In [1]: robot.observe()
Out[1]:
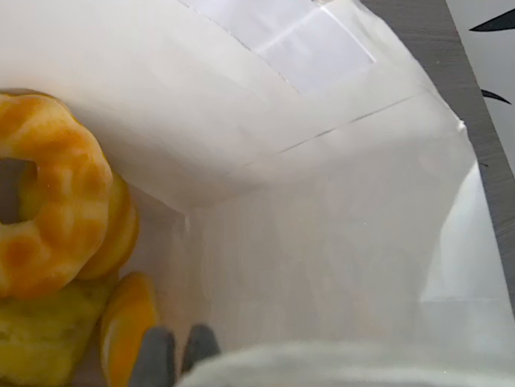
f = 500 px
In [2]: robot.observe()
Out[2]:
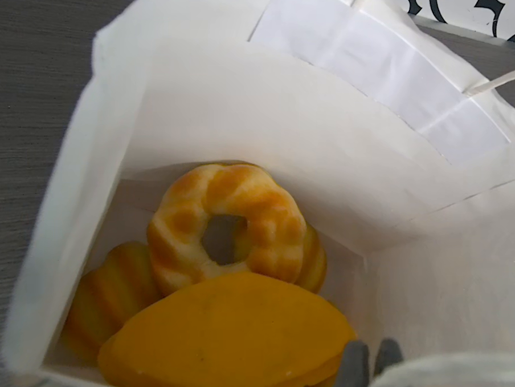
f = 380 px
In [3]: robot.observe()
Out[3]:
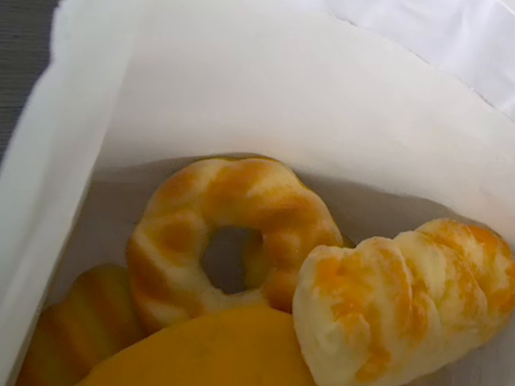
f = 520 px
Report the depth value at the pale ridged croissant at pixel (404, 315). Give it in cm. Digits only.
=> 20.8
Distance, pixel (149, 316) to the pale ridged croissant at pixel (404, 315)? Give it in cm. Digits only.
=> 12.3
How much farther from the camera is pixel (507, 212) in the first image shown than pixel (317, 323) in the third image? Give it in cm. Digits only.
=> 59.2
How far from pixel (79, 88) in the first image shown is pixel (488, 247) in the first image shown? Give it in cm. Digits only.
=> 17.9
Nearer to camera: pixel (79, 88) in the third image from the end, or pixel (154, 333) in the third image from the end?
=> pixel (154, 333) in the third image from the end
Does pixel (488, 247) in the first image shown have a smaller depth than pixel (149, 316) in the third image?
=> Yes.
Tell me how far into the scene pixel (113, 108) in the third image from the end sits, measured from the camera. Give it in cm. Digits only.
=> 24.0
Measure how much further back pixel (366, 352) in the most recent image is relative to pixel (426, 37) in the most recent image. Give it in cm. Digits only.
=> 3.0
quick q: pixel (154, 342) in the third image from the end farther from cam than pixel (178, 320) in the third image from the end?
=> No.
